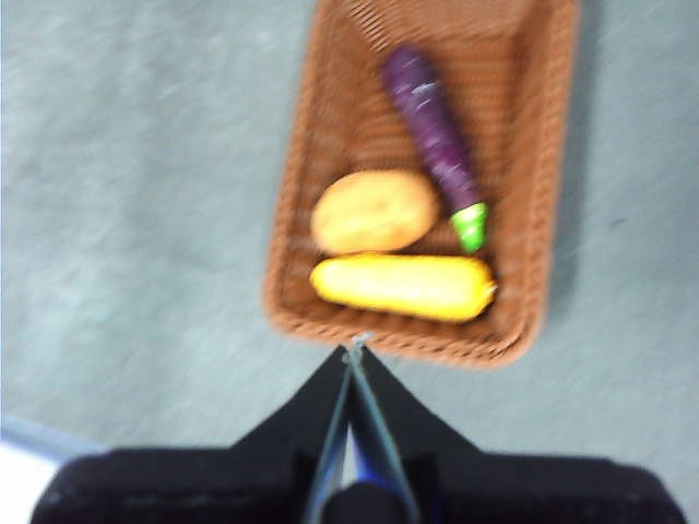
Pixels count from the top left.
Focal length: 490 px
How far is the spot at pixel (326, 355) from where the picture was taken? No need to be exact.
Roughly 409 mm.
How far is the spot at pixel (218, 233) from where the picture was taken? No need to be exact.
Maybe 463 mm.
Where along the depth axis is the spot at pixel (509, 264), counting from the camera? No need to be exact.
Roughly 341 mm.
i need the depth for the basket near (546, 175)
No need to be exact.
315 mm or so.
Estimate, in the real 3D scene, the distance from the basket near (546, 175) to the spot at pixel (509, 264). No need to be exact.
65 mm or so.
